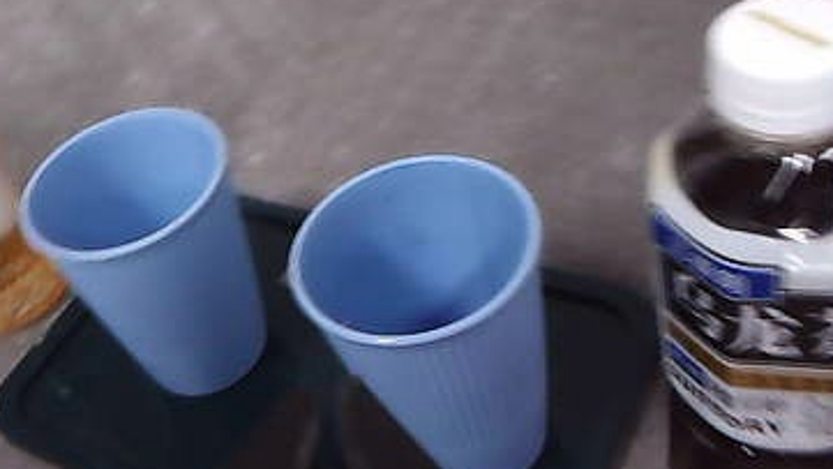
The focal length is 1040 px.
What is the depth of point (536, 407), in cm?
37.0
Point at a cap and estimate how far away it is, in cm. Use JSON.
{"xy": [790, 56], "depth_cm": 21.8}
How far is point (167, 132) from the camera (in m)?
0.430
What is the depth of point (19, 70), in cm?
69.4
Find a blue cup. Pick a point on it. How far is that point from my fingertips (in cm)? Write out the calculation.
Where the fingertips would meet: at (331, 417), depth ~ 12.3 cm
Blue cup: at (128, 206), depth ~ 44.5 cm
Forward = object depth - fingertip depth = 44.5 - 12.3 = 32.2 cm
Right of the fingertips ~ -8.5 cm
Down from the fingertips ~ -1.3 cm
Total distance = sqrt(forward**2 + right**2 + down**2) = sqrt(32.2**2 + (-8.5)**2 + (-1.3)**2) = 33.3 cm
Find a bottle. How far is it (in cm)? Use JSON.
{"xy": [790, 192], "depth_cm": 22.3}
